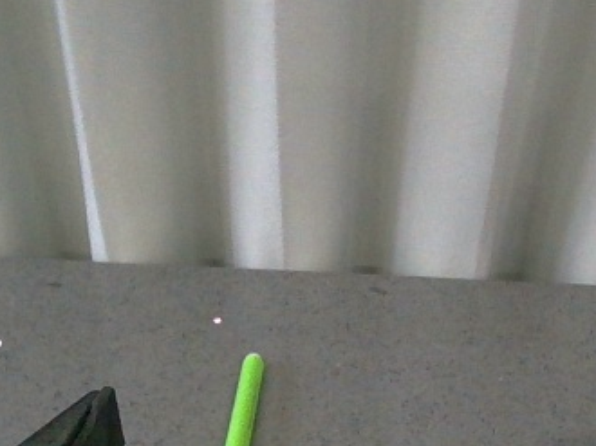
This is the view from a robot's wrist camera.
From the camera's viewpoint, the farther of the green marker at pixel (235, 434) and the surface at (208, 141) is the surface at (208, 141).
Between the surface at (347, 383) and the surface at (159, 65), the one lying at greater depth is the surface at (159, 65).
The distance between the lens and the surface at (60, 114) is 0.637 m.
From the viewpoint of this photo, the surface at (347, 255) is 0.667 m away.
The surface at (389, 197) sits 0.639 m from the camera.
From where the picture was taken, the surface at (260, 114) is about 0.588 m away.
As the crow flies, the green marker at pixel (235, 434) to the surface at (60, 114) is 0.331 m.
